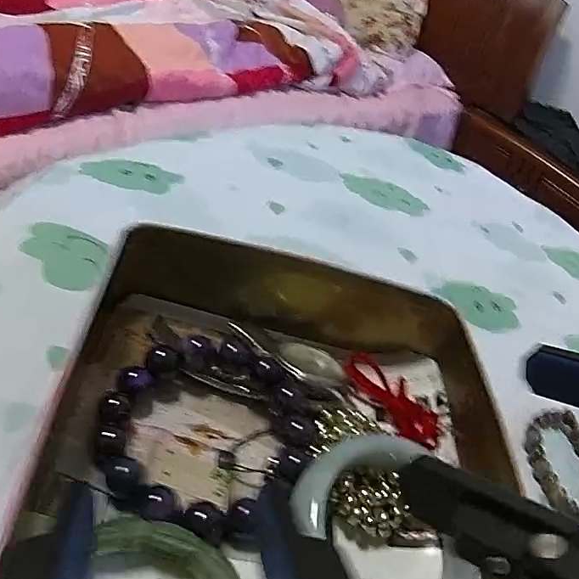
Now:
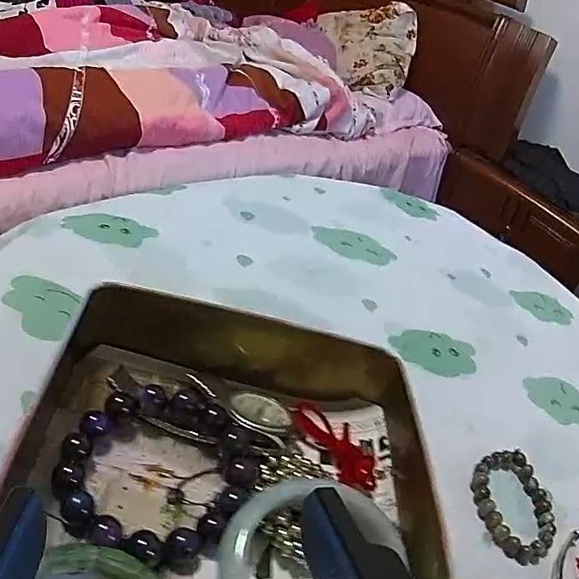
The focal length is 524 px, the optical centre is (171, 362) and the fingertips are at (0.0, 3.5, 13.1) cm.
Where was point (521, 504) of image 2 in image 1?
[572, 466]
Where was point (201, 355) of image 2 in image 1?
[244, 304]
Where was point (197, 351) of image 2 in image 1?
[239, 300]
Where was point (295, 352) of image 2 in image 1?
[342, 301]
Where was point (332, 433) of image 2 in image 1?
[388, 388]
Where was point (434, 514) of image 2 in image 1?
[510, 472]
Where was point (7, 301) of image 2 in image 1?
[25, 250]
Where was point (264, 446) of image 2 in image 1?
[323, 400]
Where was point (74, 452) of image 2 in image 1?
[113, 414]
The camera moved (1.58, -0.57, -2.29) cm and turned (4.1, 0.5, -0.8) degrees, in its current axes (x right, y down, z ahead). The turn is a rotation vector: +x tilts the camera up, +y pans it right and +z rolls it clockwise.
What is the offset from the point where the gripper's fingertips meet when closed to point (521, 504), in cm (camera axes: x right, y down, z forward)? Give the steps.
In image 1: (572, 466)
Lens distortion: too large to triangulate
Depth ≈ 22.1 cm
Right of the camera ≈ 18.2 cm
Down from the camera ≈ 7.4 cm
Offset = (right, down, depth) − fingertips = (18.2, 7.4, 22.1) − (0.0, 3.5, 13.1) = (18.2, 3.9, 9.0) cm
Between the fingers? no
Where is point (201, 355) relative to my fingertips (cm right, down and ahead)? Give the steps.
In image 1: (244, 304)
Lens distortion: small
Corrected for the turn = (244, 304) rotated by (-4.1, -0.5, 0.8) degrees = (240, 343)
Parallax in x = 240 − 201 = 39 px
Pixels from centre = 240 − 171 = 69 px
Depth = (focal length × move right − pixels from centre × move ahead) ÷ parallax = (524 × 1.58 − 69 × (-2.29)) ÷ 39 = (827.92 − (-158.01)) ÷ 39 = 985.93 ÷ 39 = 25.3 cm
Right of the camera = (x − centre x) × depth ÷ focal length = (201 − 171) × 25.3 ÷ 524 = 1.4 cm
Down from the camera = (y − centre y) × depth ÷ focal length = (355 − 362) × 25.3 ÷ 524 = -0.3 cm
Offset = (right, down, depth) − fingertips = (1.4, -0.3, 25.3) − (0.0, 3.5, 13.1) = (1.4, -3.8, 12.2) cm
Between the fingers? no
